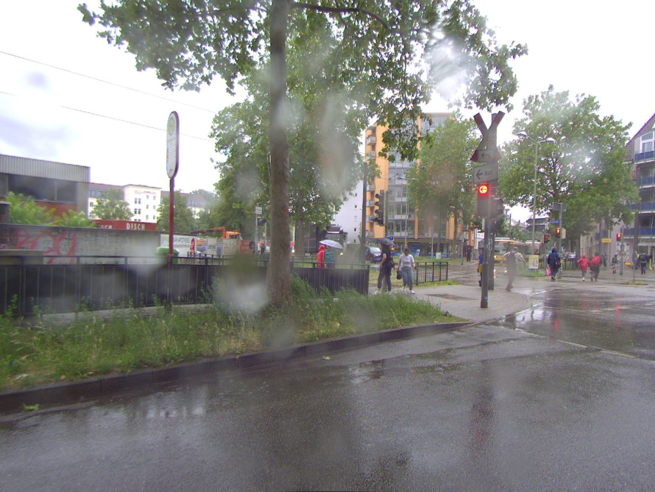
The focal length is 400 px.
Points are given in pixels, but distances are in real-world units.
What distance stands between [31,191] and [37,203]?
4769 mm

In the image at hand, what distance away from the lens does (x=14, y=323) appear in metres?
5.86

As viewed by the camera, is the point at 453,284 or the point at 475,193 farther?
the point at 453,284

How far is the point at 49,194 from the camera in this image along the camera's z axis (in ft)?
76.4

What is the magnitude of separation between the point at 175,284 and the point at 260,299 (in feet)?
6.01

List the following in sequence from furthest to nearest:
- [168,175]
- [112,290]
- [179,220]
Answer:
[179,220] → [168,175] → [112,290]

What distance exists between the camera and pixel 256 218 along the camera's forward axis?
710cm

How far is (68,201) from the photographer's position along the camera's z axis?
66.9 feet

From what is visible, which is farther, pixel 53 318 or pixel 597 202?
pixel 597 202

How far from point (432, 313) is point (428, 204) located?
161ft

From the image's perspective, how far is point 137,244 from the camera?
1853 cm

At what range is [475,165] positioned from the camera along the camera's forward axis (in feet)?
35.6

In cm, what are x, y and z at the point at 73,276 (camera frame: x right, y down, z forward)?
(-398, 45, 633)

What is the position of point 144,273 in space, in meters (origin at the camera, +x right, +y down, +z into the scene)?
(-3.18, 0.45, 7.01)

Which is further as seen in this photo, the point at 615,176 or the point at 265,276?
the point at 615,176

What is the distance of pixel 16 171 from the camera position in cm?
1893

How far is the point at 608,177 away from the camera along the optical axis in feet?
119

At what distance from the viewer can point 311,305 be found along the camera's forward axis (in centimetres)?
716

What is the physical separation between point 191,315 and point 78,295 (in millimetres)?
1836

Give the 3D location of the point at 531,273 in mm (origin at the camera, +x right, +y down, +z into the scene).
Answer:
(12482, 1633, 24602)

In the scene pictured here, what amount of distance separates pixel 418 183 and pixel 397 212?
11531 millimetres

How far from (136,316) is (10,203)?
512 inches

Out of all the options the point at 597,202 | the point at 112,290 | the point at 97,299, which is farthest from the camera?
the point at 597,202
